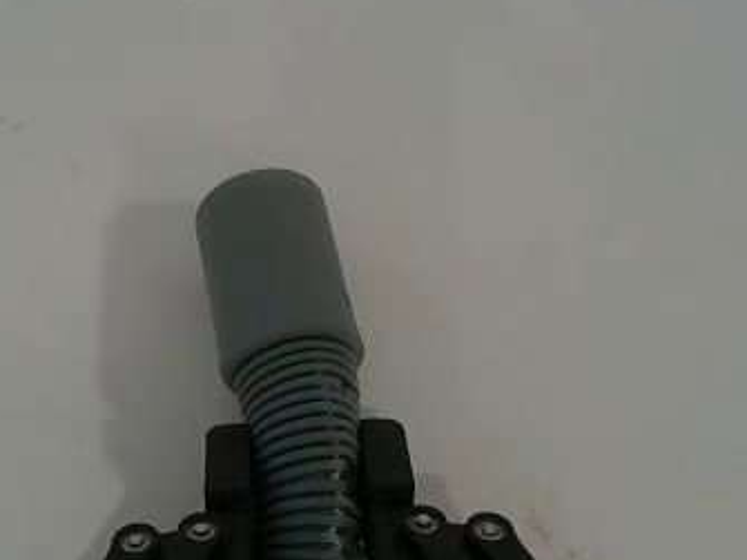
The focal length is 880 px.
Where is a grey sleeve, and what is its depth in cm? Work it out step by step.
Position in the image: (273, 273)
Opposite edges: (205, 286), (339, 260)
Span in pixels = sqrt((339 - 205)**2 + (286 - 260)**2) = 136 px
True span ~ 2.8 cm
Depth = focal length * true span / span in pixels = 880 * 2.8 / 136 = 18.1 cm
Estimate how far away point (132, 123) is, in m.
0.209
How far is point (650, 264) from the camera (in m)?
0.194
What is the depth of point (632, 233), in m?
0.197
